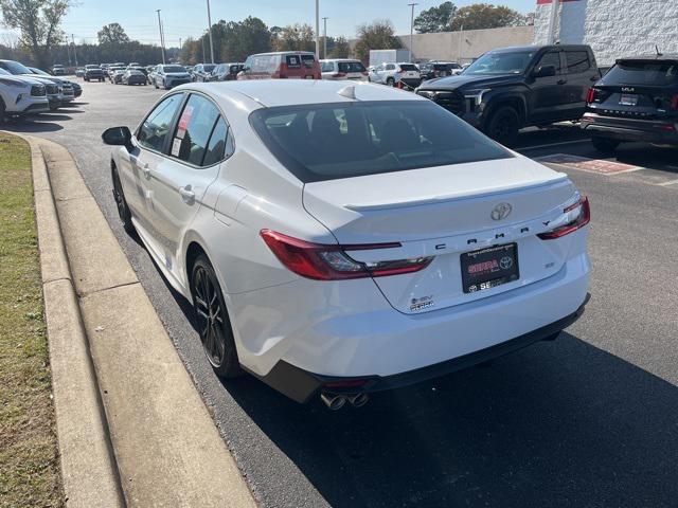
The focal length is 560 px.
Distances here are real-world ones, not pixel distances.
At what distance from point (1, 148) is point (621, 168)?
11309mm

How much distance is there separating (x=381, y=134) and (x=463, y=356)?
1470 millimetres

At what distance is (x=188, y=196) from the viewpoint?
339 centimetres

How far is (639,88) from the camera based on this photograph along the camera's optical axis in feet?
30.0

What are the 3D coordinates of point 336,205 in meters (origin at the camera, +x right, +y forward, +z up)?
(-0.01, 2.40, 0.21)

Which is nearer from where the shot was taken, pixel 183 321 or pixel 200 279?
pixel 200 279

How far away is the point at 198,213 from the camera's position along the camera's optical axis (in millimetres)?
3238

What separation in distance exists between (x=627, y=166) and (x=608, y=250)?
4977 mm

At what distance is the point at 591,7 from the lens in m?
20.5

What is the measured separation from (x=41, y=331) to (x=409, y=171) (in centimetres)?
260

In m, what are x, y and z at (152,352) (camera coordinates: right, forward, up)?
(-1.21, 3.65, -0.64)

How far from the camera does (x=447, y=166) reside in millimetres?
3018

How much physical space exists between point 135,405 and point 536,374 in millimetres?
2342

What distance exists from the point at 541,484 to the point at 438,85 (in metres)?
9.62

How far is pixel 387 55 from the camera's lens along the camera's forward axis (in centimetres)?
6344

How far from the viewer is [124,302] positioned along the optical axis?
14.4ft

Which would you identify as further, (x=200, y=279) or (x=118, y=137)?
(x=118, y=137)

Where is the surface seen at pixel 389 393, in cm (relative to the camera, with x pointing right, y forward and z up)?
(29, 324, -80)

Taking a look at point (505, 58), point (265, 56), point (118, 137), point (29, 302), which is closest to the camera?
point (29, 302)

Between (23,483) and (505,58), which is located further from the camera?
(505,58)

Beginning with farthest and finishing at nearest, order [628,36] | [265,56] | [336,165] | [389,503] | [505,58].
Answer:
[265,56] → [628,36] → [505,58] → [336,165] → [389,503]

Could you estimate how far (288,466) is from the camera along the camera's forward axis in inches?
105

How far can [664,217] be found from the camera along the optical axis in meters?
6.58
